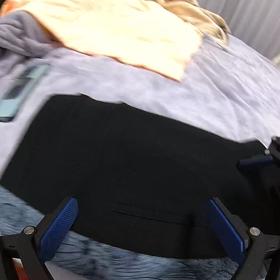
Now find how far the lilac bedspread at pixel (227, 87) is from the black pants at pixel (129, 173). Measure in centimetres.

26.0

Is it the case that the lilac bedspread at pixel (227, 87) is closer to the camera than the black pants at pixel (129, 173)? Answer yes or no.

no

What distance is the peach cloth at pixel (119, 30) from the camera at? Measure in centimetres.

28.6

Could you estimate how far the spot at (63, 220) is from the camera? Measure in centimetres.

7.7

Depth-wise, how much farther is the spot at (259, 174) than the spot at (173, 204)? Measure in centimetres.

2.8

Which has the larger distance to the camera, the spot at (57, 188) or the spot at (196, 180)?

spot at (196, 180)

